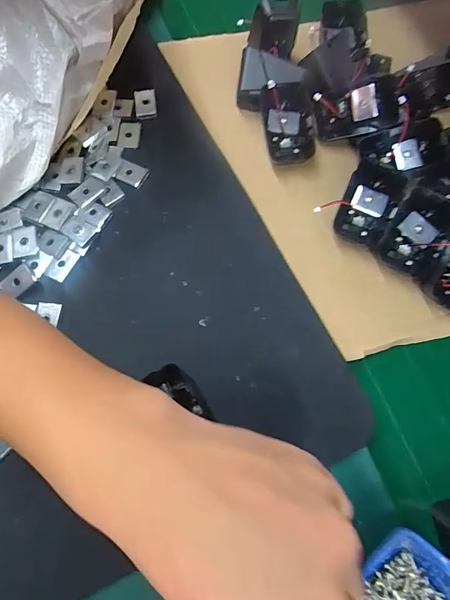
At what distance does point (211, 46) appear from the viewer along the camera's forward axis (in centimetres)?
40.8

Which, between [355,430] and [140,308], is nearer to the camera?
[355,430]

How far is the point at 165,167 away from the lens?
351mm

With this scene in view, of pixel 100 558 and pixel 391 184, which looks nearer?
pixel 100 558

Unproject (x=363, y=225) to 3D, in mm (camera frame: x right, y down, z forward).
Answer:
(119, -64, 333)

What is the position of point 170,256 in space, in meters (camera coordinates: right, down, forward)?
(-0.046, -0.036, 0.323)

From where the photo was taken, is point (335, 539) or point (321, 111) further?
point (321, 111)

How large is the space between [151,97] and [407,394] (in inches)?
13.86

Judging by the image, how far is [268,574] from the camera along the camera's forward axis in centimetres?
12.8

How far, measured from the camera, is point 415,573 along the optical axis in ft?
0.748

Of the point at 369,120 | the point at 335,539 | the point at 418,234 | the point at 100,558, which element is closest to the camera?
the point at 335,539

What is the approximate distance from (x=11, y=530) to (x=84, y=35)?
1.181ft

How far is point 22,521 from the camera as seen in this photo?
0.268 meters

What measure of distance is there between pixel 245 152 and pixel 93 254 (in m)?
0.170

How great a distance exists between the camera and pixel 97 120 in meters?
0.365

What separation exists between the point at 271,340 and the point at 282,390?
39 mm

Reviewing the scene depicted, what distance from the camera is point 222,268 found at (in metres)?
0.318

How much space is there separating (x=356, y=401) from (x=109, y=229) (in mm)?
244

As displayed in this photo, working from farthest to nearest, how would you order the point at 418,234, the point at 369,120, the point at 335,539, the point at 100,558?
1. the point at 369,120
2. the point at 418,234
3. the point at 100,558
4. the point at 335,539

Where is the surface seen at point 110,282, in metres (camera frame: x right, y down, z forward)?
(-0.094, -0.014, 0.320)

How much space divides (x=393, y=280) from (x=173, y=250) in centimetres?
18.7

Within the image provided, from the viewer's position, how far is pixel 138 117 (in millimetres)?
371

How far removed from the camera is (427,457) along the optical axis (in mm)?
289
